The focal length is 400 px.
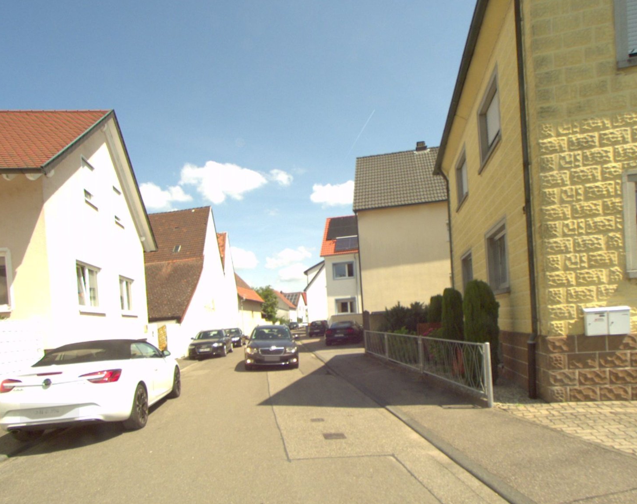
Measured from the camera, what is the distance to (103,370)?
5.62 m

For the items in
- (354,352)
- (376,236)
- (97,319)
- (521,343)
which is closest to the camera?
(521,343)

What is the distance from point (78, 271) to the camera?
1124 cm

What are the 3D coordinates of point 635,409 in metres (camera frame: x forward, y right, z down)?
(5.20, 4.35, 2.14)

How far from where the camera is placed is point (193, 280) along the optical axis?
24.6 m

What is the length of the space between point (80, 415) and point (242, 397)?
383cm

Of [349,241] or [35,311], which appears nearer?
[35,311]

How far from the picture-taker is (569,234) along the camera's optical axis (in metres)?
5.75

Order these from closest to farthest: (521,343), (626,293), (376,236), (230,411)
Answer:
(626,293) → (521,343) → (230,411) → (376,236)

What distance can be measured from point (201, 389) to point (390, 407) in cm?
554

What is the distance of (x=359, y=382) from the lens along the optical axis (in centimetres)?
988

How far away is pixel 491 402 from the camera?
556cm

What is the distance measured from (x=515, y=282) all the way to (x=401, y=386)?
11.0 feet

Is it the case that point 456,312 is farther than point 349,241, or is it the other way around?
point 349,241

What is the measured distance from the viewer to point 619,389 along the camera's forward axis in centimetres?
524

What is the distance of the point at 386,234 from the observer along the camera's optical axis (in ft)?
63.3

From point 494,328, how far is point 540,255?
1773mm

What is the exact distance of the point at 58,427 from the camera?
497cm

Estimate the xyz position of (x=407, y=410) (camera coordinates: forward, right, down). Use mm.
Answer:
(6649, 1551, 2761)

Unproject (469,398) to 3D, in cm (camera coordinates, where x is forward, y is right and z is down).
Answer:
(627, 248, 239)

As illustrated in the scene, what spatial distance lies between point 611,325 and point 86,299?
1188cm

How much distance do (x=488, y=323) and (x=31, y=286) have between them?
964cm

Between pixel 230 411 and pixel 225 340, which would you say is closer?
pixel 230 411
